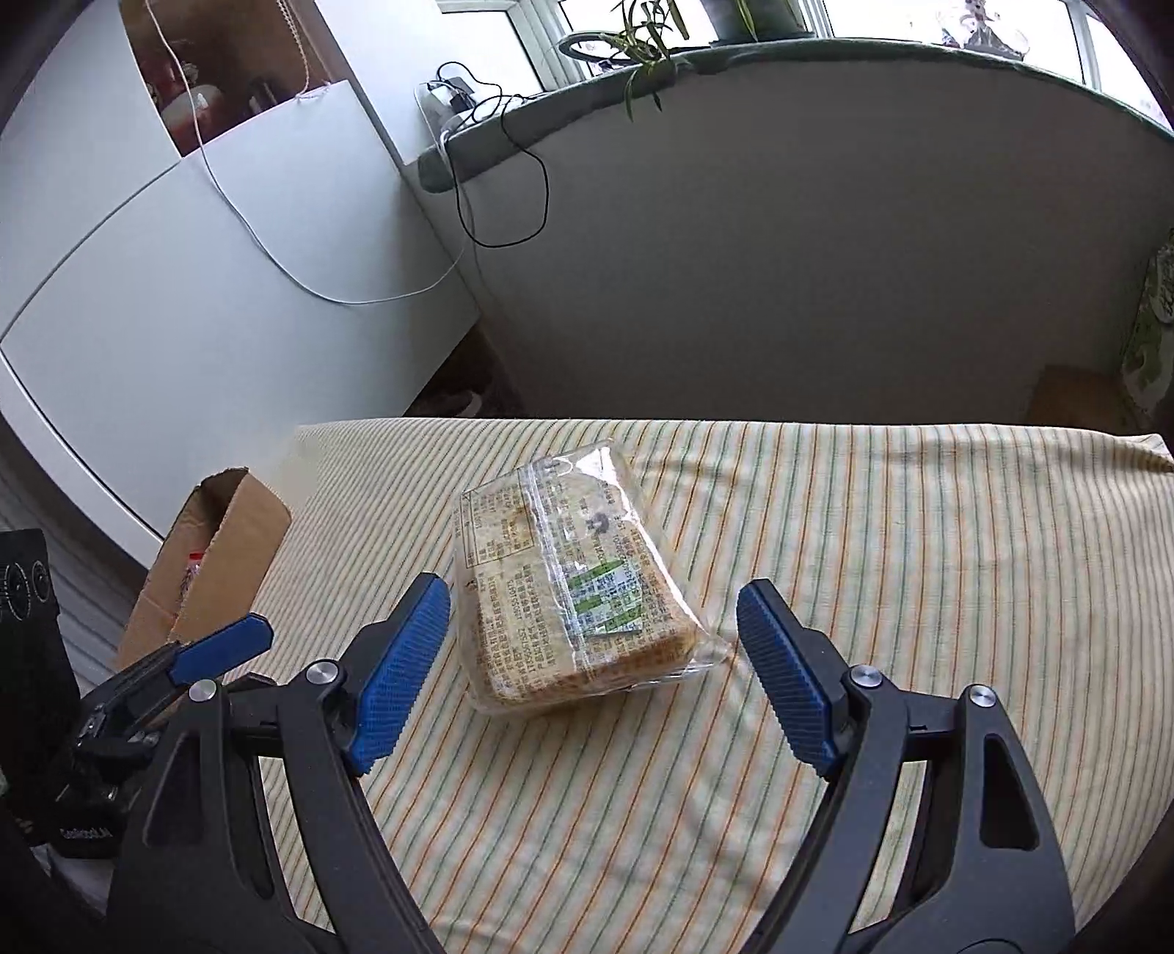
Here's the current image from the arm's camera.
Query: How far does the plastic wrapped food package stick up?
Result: It's 4.2 cm tall.
